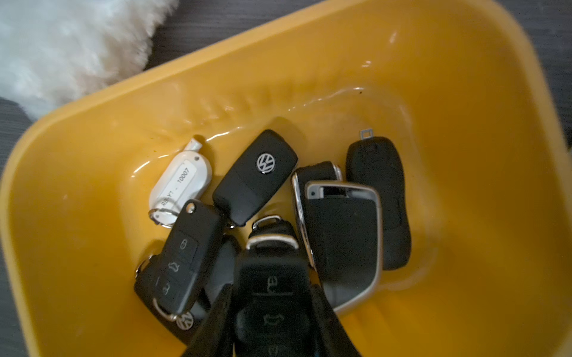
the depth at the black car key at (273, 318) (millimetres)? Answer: 69
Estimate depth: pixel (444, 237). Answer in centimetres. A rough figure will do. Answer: 13
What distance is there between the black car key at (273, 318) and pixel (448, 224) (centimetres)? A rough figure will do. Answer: 13
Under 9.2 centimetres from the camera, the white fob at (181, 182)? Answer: No.
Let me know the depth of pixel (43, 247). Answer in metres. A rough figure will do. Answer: 0.10
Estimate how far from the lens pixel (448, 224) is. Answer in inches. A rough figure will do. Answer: 5
